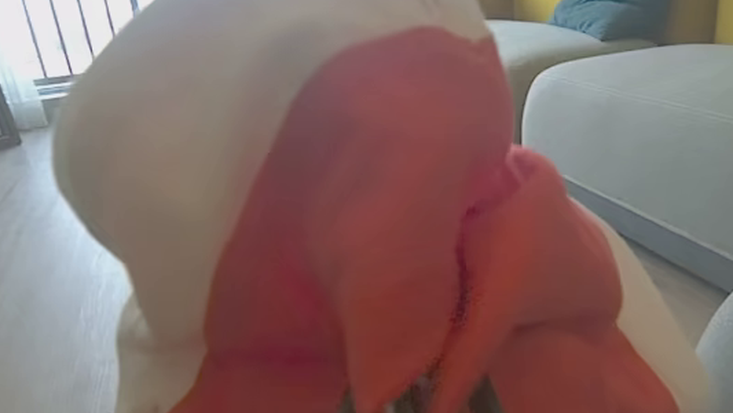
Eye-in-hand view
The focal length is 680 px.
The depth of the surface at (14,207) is 218.9 cm.
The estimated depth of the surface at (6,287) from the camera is 161.3 cm.
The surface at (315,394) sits 10.1 cm from the camera.
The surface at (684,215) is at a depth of 119.0 cm.
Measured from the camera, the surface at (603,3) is 196.4 cm away.
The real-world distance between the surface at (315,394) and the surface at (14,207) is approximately 234.6 cm.
